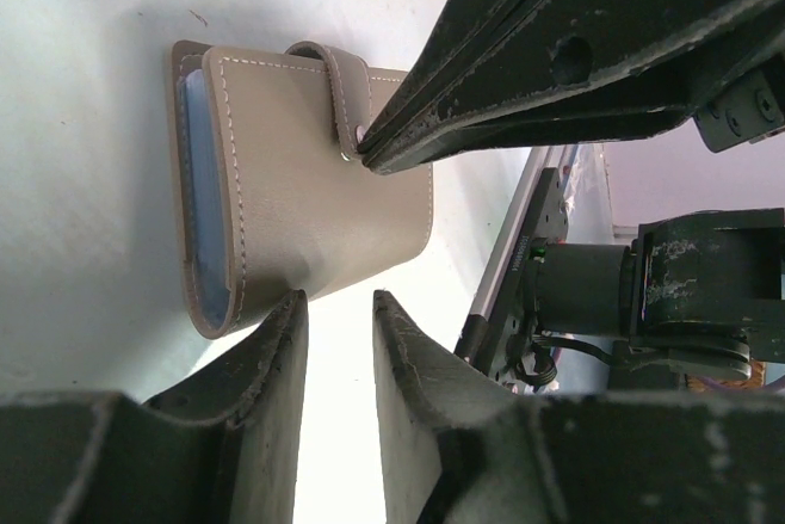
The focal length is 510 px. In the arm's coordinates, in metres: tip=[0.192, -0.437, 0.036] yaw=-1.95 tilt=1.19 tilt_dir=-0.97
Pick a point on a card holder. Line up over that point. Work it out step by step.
Card holder: at (297, 222)
Where the gripper would land: (269, 295)
Offset right in the image ≈ -0.015 m, ignoring height (the point only appears right of the landing spot because of the viewpoint)
Offset up in the image ≈ 0.022 m
Image right, in the arm's axes = (cos(yaw), sin(yaw)) = (cos(-1.95), sin(-1.95)) = (-0.370, -0.929)
Image up, in the arm's axes = (-sin(yaw), cos(yaw)) = (0.929, -0.370)
Move = offset right · image right + offset up · image up = -0.015 · (-0.370, -0.929) + 0.022 · (0.929, -0.370) = (0.026, 0.006) m
Target = tip + move = (0.192, -0.437) + (0.026, 0.006) = (0.218, -0.431) m
Distance to move = √(0.026² + 0.006²) = 0.027 m
Lined up before the move (within 0.02 m)? 0.027 ≥ 0.02, so no
